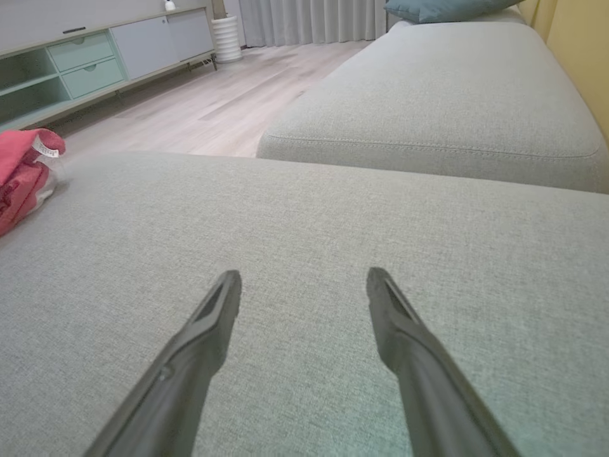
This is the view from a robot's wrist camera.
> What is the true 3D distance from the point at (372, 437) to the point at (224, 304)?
9.5 centimetres
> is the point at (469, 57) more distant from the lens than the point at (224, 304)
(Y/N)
Y
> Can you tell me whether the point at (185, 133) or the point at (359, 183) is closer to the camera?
The point at (359, 183)
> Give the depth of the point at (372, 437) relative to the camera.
12.8 centimetres
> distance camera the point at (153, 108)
215.1 centimetres
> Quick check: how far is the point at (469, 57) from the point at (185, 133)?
136.5 centimetres
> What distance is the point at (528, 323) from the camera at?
16.2 centimetres
